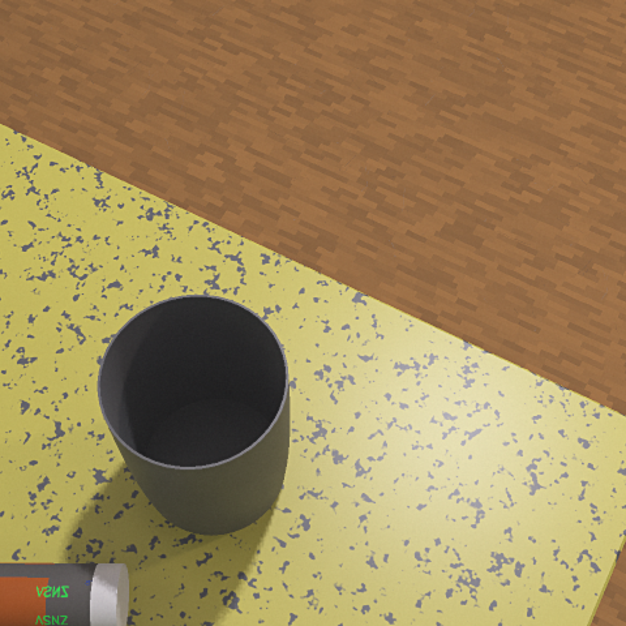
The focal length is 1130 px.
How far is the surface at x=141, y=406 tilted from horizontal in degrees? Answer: 87°.
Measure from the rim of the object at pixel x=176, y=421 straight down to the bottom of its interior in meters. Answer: 0.13 meters.
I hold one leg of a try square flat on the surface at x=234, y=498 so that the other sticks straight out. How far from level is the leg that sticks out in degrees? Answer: 1°.
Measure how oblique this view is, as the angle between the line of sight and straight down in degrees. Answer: 27°.
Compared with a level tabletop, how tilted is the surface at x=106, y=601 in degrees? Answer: 15°.
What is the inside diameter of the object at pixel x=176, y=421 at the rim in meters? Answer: 0.10 meters.
